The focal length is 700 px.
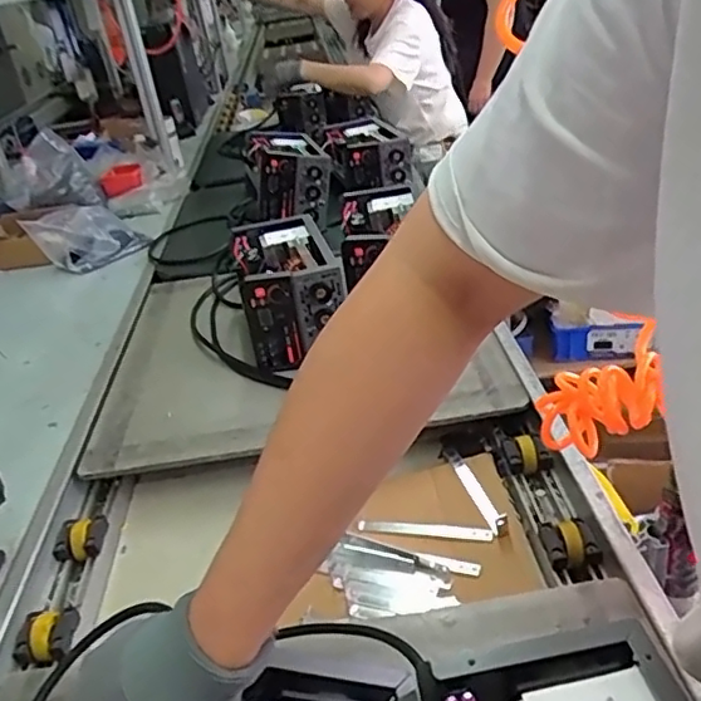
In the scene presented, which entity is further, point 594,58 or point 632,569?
point 632,569

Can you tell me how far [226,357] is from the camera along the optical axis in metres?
1.08

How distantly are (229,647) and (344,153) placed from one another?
136.5 cm

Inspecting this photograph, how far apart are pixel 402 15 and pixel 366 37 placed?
0.24 metres

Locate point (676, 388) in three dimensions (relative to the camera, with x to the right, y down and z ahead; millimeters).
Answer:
(131, 15, 282)

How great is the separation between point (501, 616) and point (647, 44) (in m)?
0.52

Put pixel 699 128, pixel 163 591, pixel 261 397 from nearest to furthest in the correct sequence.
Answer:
pixel 699 128 < pixel 163 591 < pixel 261 397

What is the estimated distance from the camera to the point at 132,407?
102.3cm

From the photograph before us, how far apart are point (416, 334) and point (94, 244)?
4.390 feet

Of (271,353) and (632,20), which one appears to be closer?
(632,20)

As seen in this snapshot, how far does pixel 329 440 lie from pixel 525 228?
0.14 meters

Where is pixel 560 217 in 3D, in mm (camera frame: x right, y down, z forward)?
(93, -59, 310)

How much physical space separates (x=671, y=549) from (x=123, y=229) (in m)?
1.34

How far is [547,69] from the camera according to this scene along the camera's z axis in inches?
11.25

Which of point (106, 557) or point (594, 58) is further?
point (106, 557)

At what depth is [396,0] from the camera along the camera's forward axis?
7.049ft

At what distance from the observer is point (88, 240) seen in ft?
5.04

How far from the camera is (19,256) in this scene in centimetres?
154.6

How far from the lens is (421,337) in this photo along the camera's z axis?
0.36 meters

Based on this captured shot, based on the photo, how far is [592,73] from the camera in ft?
0.87

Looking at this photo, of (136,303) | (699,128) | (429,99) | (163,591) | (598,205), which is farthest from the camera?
(429,99)

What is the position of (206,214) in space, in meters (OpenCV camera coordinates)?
(-0.366, -0.347, 1.784)

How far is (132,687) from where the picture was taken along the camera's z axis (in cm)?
35.5
